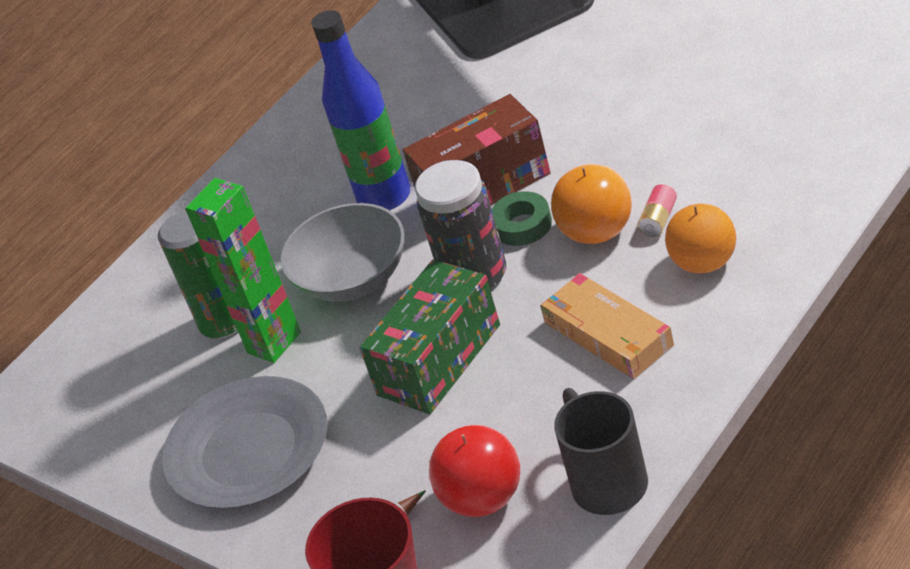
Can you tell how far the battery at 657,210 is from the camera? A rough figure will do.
About 1.8 metres.
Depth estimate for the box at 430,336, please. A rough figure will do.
Depth: 1.7 metres.
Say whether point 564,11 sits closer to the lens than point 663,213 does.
no
